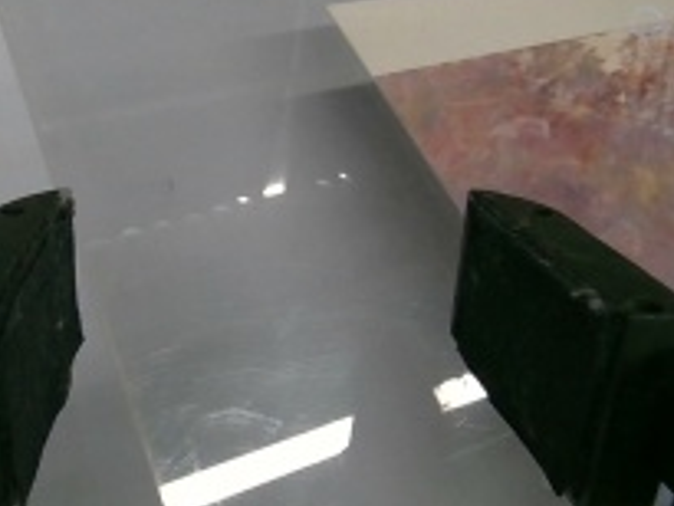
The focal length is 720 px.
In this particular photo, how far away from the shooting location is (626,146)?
15.6 cm

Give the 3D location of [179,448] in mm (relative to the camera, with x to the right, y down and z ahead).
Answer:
(-30, 37, 134)

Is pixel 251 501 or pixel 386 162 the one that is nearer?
pixel 251 501

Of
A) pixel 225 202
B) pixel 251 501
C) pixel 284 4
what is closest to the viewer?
pixel 251 501

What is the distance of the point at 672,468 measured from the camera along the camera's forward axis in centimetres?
8.1

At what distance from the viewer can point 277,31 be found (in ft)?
0.591

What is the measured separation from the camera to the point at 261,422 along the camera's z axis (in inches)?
5.57

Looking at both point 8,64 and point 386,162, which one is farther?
point 386,162

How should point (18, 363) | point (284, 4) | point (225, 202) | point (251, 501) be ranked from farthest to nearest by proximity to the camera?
point (284, 4) → point (225, 202) → point (251, 501) → point (18, 363)

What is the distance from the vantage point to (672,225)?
5.78 inches

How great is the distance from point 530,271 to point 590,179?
0.066 metres

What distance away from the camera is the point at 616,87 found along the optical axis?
16.6 centimetres

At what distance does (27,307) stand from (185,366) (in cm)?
6.7

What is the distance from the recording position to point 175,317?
14.3 centimetres

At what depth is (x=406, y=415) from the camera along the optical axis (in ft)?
0.504

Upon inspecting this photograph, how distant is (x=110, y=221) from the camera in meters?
0.145

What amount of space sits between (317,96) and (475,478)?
0.308 ft

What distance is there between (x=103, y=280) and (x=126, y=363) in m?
0.018

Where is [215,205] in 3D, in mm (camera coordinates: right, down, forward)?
(-27, -11, 155)

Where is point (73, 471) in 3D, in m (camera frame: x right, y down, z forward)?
(-0.048, 0.040, 0.125)

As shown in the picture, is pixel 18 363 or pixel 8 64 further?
pixel 8 64

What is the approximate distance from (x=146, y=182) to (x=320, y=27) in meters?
0.066
